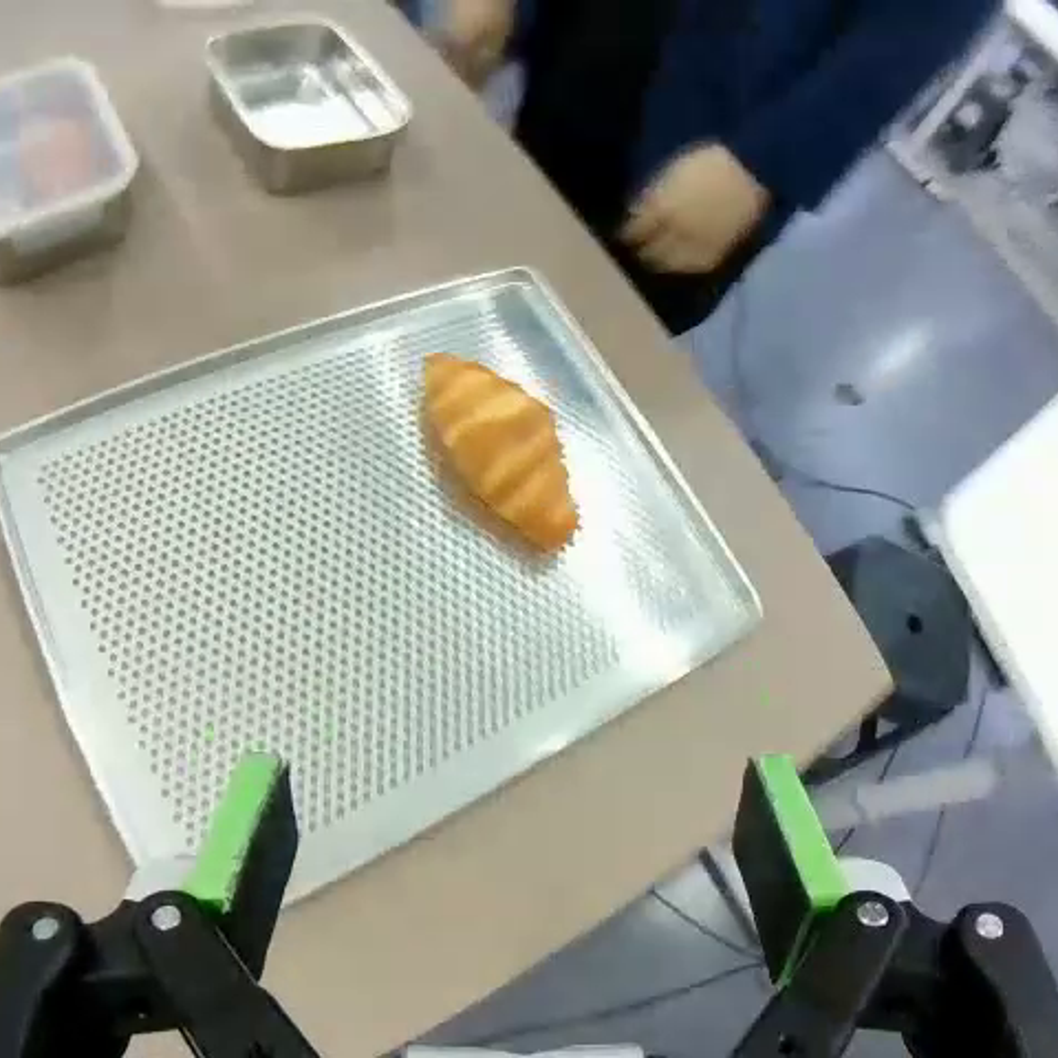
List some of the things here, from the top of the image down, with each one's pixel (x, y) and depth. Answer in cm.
- square metal container: [303, 104]; 60.7 cm
- croissant: [501, 441]; 46.3 cm

